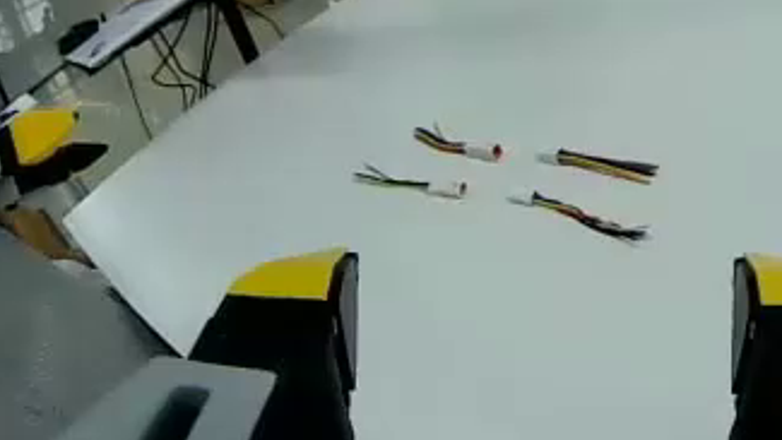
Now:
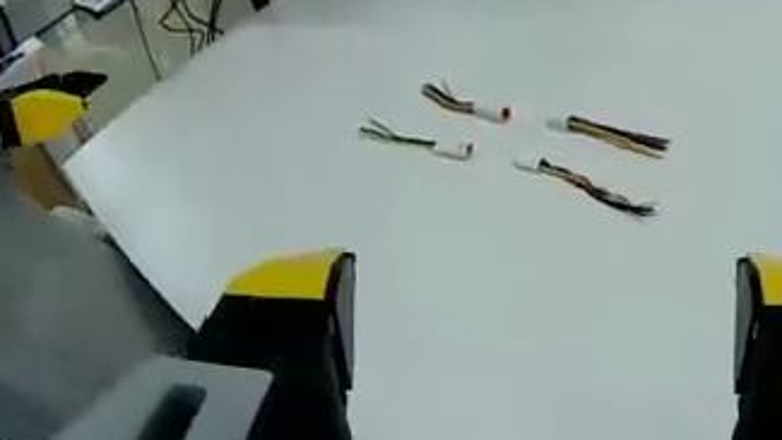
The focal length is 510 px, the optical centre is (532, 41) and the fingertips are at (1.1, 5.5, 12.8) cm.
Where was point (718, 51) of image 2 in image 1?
[700, 76]
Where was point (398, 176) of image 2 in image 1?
[394, 217]
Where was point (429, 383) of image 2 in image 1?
[434, 410]
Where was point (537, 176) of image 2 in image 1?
[531, 209]
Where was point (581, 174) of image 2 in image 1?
[572, 204]
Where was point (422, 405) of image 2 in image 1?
[428, 431]
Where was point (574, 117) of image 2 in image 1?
[563, 150]
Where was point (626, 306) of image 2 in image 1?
[624, 327]
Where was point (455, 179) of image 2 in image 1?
[451, 216]
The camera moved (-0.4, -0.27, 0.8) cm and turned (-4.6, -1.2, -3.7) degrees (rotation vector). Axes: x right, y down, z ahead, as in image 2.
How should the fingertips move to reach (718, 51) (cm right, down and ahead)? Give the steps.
Same point in image 1: (700, 76)
Lens distortion: small
Without the rotation = (700, 76) rotated by (4.6, 1.2, 3.7) degrees = (710, 46)
Shift in x = 710 - 718 = -8 px, too small to triangulate
Estimated depth ~ 36.1 cm
Right of the camera ~ 13.8 cm
Down from the camera ~ 0.8 cm
From the fingertips = (right, down, depth) - fingertips = (13.8, 0.8, 36.1) - (1.1, 5.5, 12.8) = (12.7, -4.7, 23.3) cm
Would closing now pinch that exact spot? no
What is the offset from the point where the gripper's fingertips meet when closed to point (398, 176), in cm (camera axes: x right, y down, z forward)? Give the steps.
Same point in image 1: (394, 217)
Lens distortion: too large to triangulate
Estimated depth ~ 31.3 cm
Right of the camera ~ -8.7 cm
Down from the camera ~ 8.8 cm
From the fingertips = (right, down, depth) - fingertips = (-8.7, 8.8, 31.3) - (1.1, 5.5, 12.8) = (-9.8, 3.3, 18.5) cm
Would closing now pinch that exact spot? no
